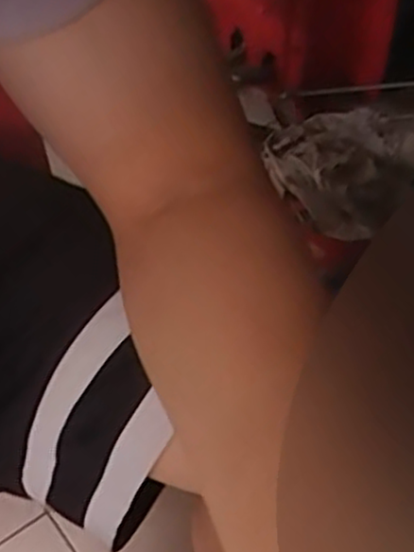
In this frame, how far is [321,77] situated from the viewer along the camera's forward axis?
1162mm

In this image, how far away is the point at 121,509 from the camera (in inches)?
15.63

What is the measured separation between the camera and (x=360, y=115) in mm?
1138

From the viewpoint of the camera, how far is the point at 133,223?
0.310 m

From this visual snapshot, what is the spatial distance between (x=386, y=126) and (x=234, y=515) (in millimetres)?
937

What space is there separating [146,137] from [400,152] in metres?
0.852

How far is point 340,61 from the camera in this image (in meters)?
1.153

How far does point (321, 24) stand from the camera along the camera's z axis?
110.8 centimetres

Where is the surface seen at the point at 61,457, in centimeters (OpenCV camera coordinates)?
(-7.5, 9.5, 38.3)

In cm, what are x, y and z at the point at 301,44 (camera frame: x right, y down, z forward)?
(14.9, -35.6, 114.4)

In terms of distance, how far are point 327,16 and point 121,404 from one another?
897mm

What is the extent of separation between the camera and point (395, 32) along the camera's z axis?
3.736 feet

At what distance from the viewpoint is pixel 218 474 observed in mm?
259

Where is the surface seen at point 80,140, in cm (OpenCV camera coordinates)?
(-4.8, -5.2, 29.0)

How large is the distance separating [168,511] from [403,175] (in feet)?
1.939

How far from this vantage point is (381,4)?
1.112 metres
